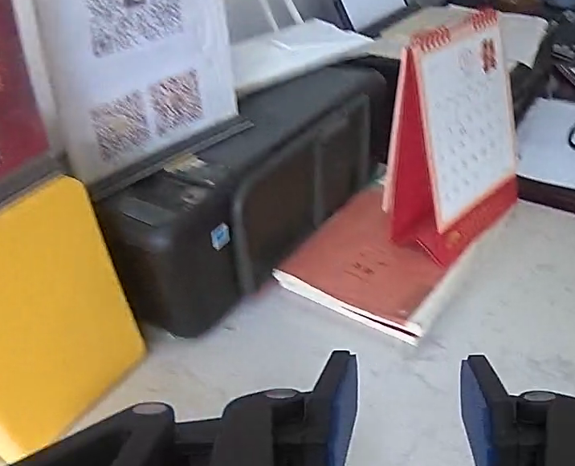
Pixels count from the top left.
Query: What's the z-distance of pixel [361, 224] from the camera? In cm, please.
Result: 73.5 centimeters
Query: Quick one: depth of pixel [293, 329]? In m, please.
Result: 0.657 meters
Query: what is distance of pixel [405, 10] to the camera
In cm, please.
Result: 113.4 centimeters
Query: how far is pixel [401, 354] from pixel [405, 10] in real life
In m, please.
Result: 0.791 meters
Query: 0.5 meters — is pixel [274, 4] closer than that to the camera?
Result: no
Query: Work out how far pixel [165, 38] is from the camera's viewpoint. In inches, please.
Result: 23.8 inches
